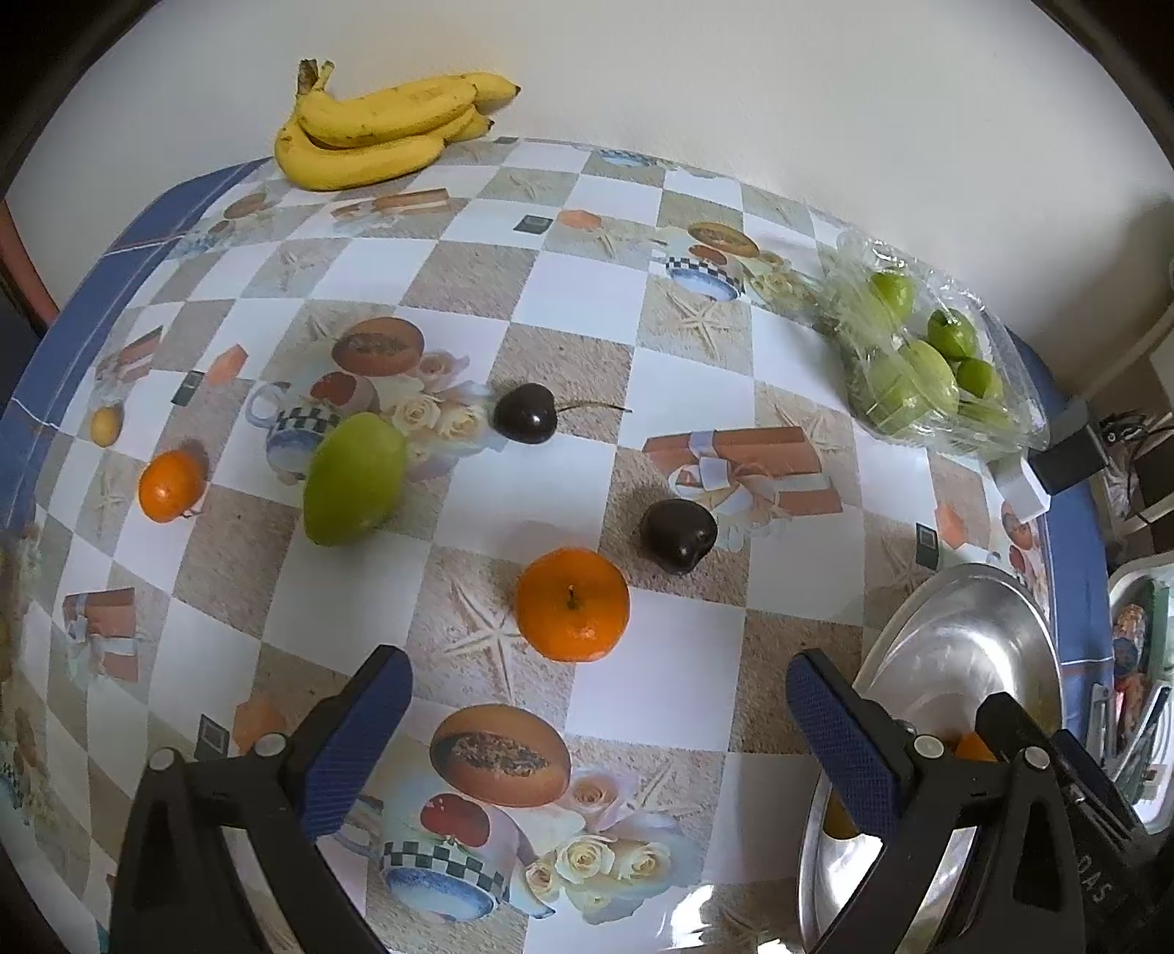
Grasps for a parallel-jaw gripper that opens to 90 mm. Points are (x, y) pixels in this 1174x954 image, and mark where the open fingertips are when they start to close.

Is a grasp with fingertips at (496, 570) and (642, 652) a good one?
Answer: Yes

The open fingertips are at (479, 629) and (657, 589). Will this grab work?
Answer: Yes

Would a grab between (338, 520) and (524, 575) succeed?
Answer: No

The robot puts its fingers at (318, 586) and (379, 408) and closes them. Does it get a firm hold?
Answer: Yes

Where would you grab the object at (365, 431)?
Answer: [[328, 597], [396, 405]]

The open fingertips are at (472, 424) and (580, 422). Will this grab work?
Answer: Yes

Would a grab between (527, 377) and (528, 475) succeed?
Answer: Yes

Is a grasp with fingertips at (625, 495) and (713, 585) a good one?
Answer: Yes

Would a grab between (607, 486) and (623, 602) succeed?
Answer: No

